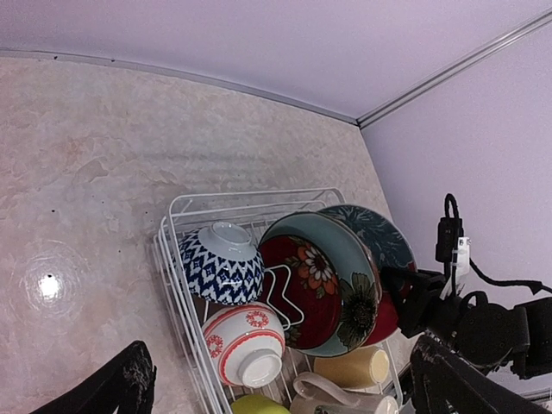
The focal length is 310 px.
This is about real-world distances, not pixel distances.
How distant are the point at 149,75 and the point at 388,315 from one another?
1.695 feet

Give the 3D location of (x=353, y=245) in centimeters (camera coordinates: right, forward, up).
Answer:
(8.7, 33.7, -4.3)

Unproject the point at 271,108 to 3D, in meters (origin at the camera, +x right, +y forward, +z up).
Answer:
(-0.012, 0.650, 0.219)

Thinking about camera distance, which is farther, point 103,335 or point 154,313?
point 154,313

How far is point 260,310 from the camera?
321 mm

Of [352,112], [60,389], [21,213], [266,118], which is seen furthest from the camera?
[352,112]

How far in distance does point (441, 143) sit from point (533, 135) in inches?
11.41

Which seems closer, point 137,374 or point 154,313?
point 137,374

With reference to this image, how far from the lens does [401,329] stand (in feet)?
1.054

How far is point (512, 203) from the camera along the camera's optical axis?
663 millimetres

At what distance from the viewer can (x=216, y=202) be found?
0.468 metres

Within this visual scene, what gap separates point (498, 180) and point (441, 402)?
0.846m

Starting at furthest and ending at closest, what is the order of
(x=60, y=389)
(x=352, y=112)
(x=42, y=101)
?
(x=352, y=112)
(x=42, y=101)
(x=60, y=389)

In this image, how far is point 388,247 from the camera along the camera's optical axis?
1.278 feet

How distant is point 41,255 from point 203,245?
0.195m

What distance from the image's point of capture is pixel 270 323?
1.034 feet

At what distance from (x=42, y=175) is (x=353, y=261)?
391mm

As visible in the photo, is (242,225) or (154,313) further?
(242,225)

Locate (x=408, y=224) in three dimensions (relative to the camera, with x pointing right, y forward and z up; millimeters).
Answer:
(412, 895, -53)

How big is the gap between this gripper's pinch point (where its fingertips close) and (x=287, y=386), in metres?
0.393

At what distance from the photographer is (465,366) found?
67mm

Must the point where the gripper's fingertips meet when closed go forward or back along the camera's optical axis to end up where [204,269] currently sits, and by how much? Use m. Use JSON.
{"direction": "forward", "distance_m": 0.203}

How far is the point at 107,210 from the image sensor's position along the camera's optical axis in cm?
34.7

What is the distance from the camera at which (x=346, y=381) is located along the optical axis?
1.310ft

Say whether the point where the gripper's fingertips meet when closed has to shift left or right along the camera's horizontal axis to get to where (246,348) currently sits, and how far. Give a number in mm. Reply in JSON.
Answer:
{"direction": "left", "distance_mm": 33}

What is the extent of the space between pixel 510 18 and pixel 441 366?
2.991ft

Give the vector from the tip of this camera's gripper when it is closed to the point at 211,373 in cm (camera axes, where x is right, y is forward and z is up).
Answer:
(-6.5, 17.1, -11.3)
